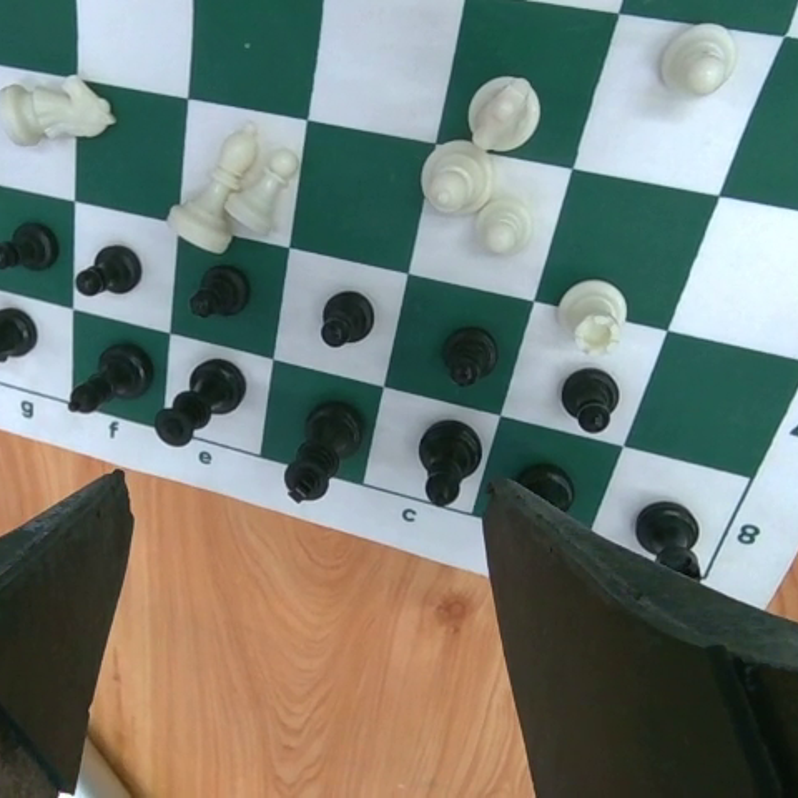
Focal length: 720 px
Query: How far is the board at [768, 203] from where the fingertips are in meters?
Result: From the end effector fingertips to the board at [768, 203] it is 0.138 m.
